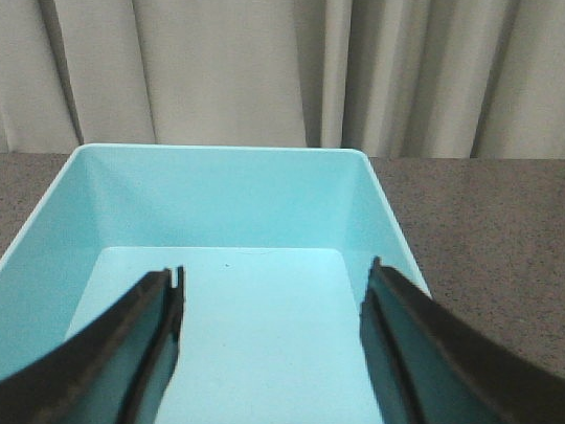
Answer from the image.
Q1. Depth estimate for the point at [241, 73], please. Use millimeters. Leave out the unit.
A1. 594

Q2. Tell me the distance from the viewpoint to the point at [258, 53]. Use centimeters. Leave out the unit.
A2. 58.0

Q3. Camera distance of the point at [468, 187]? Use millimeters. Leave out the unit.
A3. 611

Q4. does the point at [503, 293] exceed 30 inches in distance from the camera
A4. no

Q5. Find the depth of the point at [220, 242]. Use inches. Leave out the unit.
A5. 18.7

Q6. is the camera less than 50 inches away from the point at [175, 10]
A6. yes

